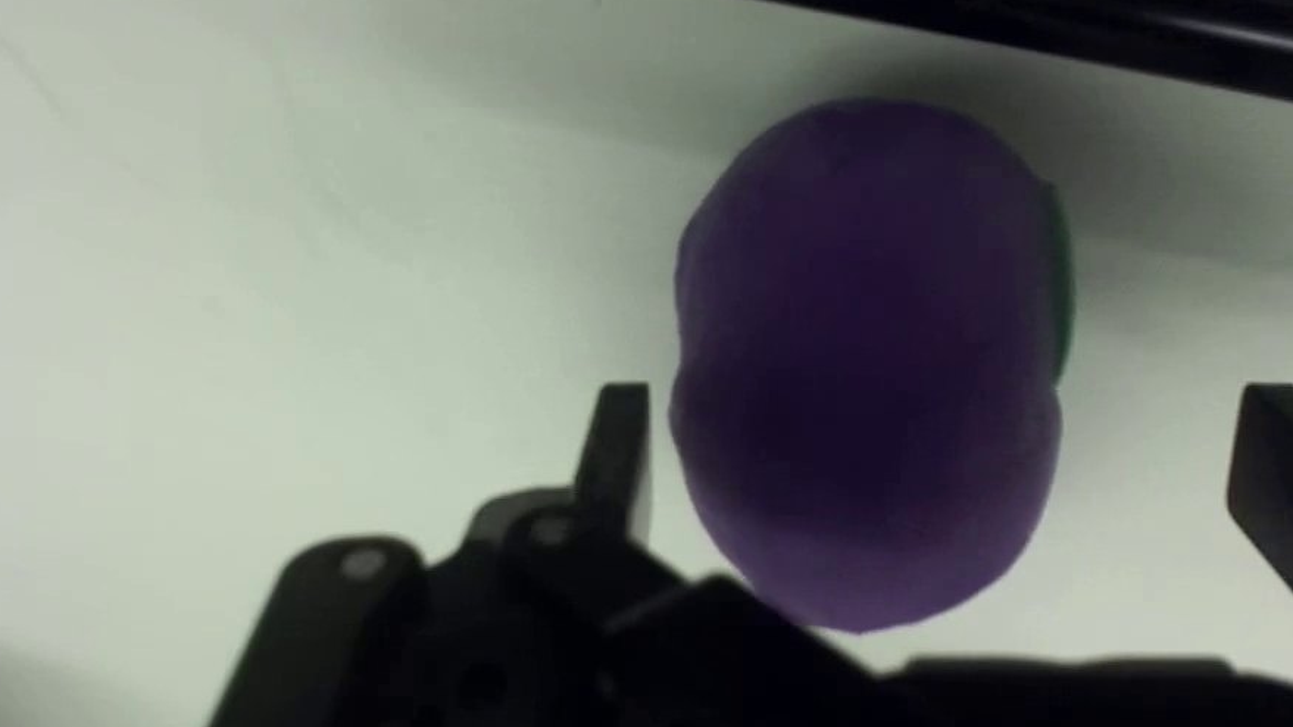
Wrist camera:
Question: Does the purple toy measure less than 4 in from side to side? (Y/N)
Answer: Y

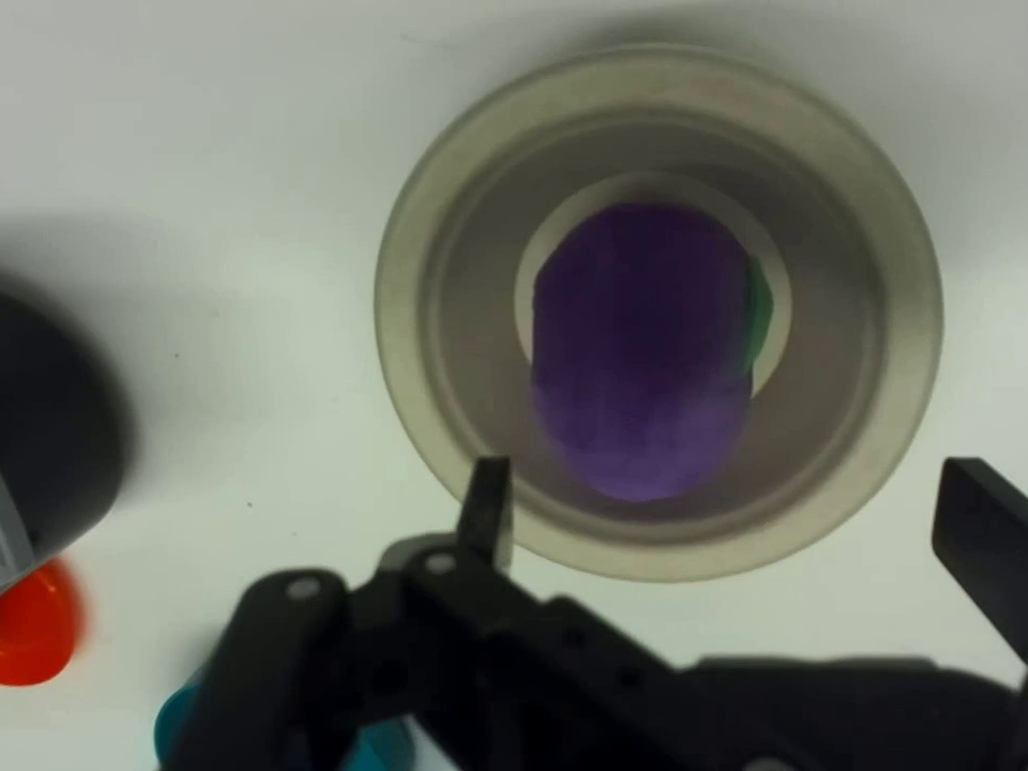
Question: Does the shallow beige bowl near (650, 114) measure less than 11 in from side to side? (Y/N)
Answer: Y

